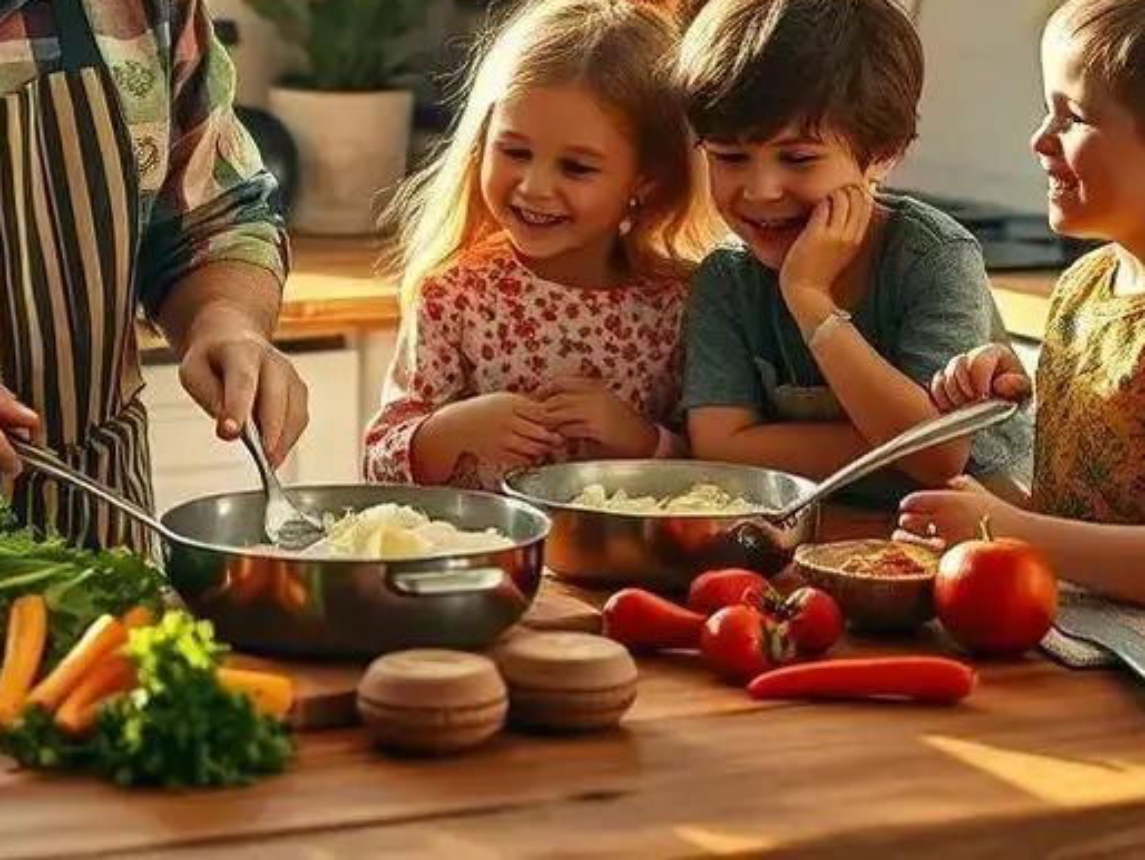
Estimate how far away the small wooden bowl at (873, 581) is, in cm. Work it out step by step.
Endpoints: (787, 573), (934, 585)
Real span ≈ 10.3 cm
Span in pixels = √((934 - 787)² + (585 - 573)²) = 147 px
Focal length ≈ 3270 px
Distance = focal length × real span / span in pixels = 3270 × 10.3 / 147 = 229.1 cm
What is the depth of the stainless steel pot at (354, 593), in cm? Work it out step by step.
Endpoints: (164, 571), (544, 571)
Real span ≈ 25.3 cm
Span in pixels = 544 - 164 = 380 px
Distance = focal length × real span / span in pixels = 3270 × 25.3 / 380 = 217.7 cm
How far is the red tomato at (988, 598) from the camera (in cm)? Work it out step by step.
Endpoints: (934, 598), (1059, 598)
Real span ≈ 8.6 cm
Span in pixels = 1059 - 934 = 125 px
Distance = focal length × real span / span in pixels = 3270 × 8.6 / 125 = 225.0 cm
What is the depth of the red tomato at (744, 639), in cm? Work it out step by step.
Endpoints: (697, 644), (791, 644)
Real span ≈ 6.3 cm
Span in pixels = 791 - 697 = 94 px
Distance = focal length × real span / span in pixels = 3270 × 6.3 / 94 = 219.2 cm
